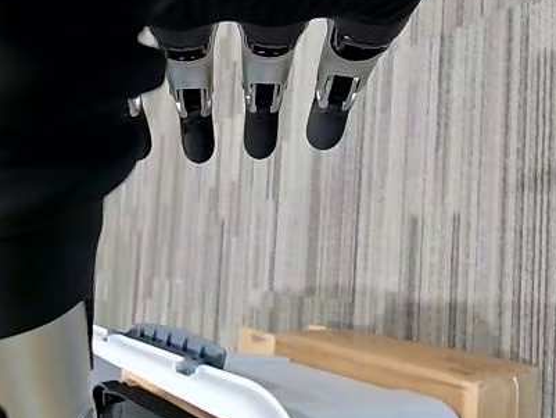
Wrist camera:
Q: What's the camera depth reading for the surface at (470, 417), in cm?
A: The surface at (470, 417) lies at roughly 38.4 centimetres from the camera.
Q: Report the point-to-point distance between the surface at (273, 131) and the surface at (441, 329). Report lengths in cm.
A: The straight-line distance between the surface at (273, 131) and the surface at (441, 329) is 45.0 centimetres.
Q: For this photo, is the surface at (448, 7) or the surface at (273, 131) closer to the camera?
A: Comparing how far the surface at (448, 7) and the surface at (273, 131) are from the camera, the nearer is the surface at (273, 131).
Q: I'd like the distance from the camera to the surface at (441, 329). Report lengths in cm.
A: The distance between the camera and the surface at (441, 329) comes out to 54.9 centimetres.
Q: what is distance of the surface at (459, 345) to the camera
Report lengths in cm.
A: Looking through the camera, the surface at (459, 345) is about 53.1 centimetres away.
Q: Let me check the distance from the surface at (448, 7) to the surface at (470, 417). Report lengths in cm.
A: From the surface at (448, 7) to the surface at (470, 417) it is 49.0 centimetres.
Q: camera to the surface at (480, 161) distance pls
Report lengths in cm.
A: The surface at (480, 161) lies at roughly 54.2 centimetres from the camera.
